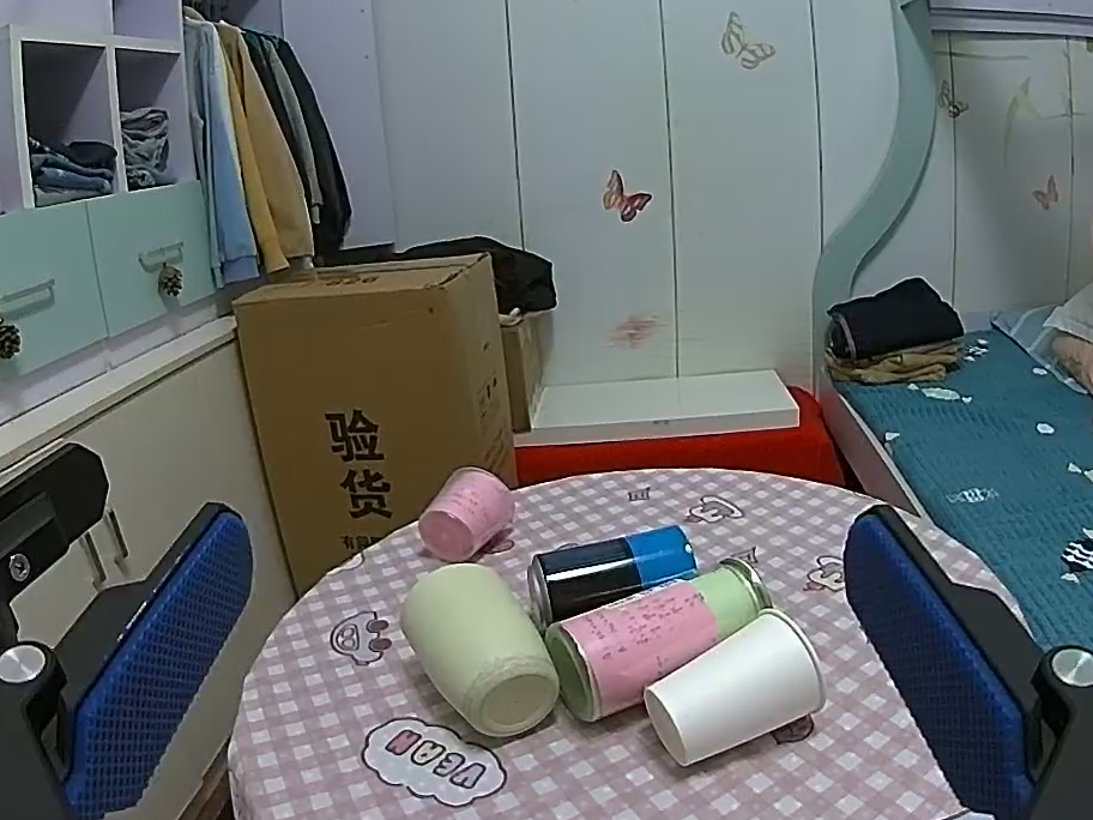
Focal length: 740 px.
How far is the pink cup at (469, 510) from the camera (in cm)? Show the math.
Actual size ~ 8.8 cm
Edges: (429, 551), (500, 480)
Size in pixels = sqrt((500 - 429)**2 + (551 - 480)**2) = 100 px
Distance from the camera = focal length * actual size / size in pixels = 740 * 8.8 / 100 = 65.1 cm
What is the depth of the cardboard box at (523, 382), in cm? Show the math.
Actual size ~ 27.0 cm
Edges: (523, 314), (523, 430)
Size in pixels = 430 - 314 = 116 px
Distance from the camera = focal length * actual size / size in pixels = 740 * 27.0 / 116 = 172.2 cm
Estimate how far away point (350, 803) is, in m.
0.342
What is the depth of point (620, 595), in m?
0.474
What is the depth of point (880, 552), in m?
0.097
